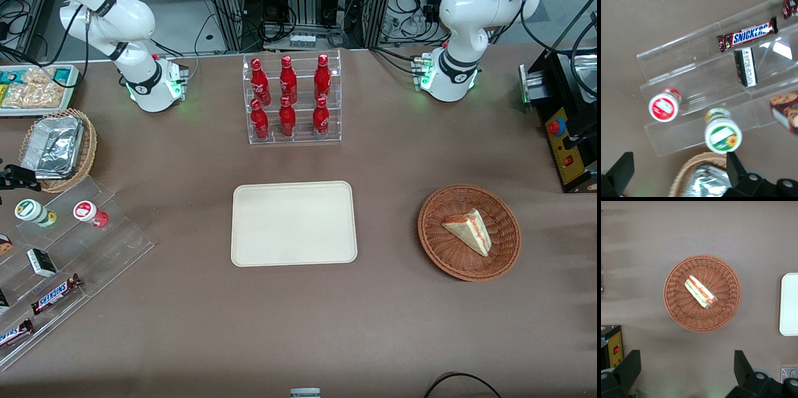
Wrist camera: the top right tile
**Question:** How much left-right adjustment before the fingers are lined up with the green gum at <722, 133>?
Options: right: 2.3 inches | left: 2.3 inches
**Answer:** right: 2.3 inches

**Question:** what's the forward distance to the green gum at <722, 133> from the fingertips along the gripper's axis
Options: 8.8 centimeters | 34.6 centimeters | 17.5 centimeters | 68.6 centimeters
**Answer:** 8.8 centimeters

